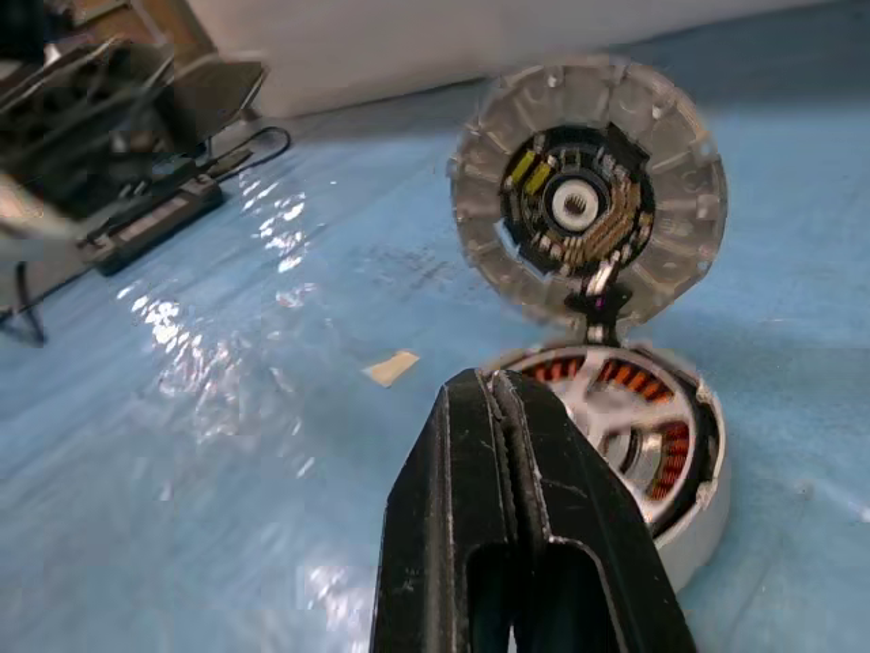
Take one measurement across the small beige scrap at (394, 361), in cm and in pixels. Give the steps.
Real span ≈ 2.4 cm
Opposite edges: (374, 380), (406, 351)
Apparent span = √((406 - 374)² + (380 - 351)²) = 43 px
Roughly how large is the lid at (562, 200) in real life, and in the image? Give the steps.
Real span ≈ 8.8 cm
Opposite edges: (457, 221), (722, 169)
Apparent span = √((722 - 457)² + (221 - 169)²) = 270 px
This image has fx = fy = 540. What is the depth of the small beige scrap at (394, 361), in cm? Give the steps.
Depth = focal length × real span / apparent span = 540 × 2.4 / 43 = 30.1 cm
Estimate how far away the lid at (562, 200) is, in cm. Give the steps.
Depth = focal length × real span / apparent span = 540 × 8.8 / 270 = 17.6 cm
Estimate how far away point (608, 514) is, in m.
0.065
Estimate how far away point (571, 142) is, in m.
0.170
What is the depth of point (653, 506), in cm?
14.0
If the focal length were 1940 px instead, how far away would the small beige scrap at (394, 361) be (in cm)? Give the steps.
Depth = focal length × real span / apparent span = 1940 × 2.4 / 43 = 108.3 cm
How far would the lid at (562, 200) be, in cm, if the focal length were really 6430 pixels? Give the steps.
Depth = focal length × real span / apparent span = 6430 × 8.8 / 270 = 209.6 cm
